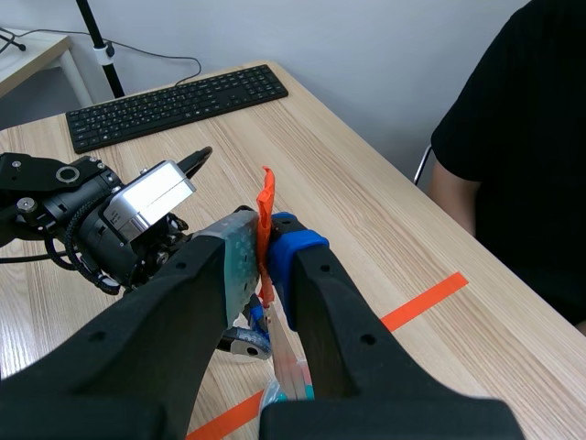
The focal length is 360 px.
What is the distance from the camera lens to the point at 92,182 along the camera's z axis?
0.283 meters

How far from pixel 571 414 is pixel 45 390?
501 mm

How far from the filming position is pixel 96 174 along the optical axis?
28.7 centimetres

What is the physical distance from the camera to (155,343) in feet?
0.232

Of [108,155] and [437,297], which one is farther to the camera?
[108,155]

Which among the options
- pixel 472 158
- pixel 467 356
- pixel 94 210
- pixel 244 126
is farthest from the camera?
pixel 244 126

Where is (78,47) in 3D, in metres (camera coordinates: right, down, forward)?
(-0.585, -0.454, 0.938)

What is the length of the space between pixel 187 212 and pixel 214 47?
50.7 cm

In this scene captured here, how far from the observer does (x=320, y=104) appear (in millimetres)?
749

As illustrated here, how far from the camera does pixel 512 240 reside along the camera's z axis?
0.558 metres

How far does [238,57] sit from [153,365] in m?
0.908

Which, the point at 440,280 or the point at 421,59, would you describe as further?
the point at 421,59

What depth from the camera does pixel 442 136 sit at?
60.5 centimetres

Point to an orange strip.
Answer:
[266,196]

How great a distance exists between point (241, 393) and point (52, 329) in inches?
9.69

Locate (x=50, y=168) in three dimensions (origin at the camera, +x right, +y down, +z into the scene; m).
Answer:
(-0.194, -0.039, 0.277)

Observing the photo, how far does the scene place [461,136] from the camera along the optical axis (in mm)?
561

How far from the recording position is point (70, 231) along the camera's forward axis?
270 millimetres
